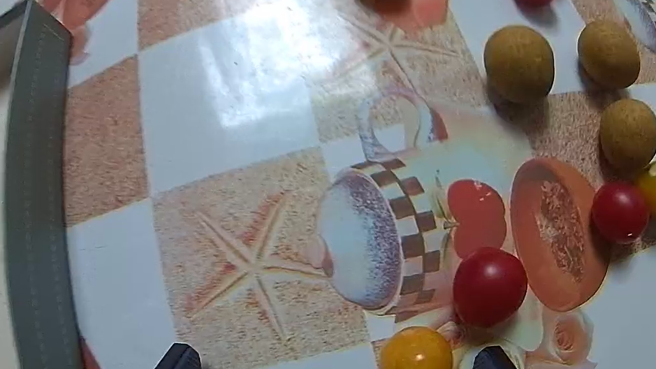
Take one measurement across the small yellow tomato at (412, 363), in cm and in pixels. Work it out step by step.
True size ≈ 2.1 cm
Edge pixels: (379, 363), (452, 363)
Apparent size = 452 − 379 = 73 px
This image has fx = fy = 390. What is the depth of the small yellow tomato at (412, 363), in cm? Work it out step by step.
Distance from the camera = focal length × true size ÷ apparent size = 390 × 2.1 ÷ 73 = 11.2 cm
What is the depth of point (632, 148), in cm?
10.6
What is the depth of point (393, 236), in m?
0.125
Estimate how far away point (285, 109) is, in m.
0.131
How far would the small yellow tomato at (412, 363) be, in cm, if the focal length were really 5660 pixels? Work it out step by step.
Distance from the camera = focal length × true size ÷ apparent size = 5660 × 2.1 ÷ 73 = 162.8 cm
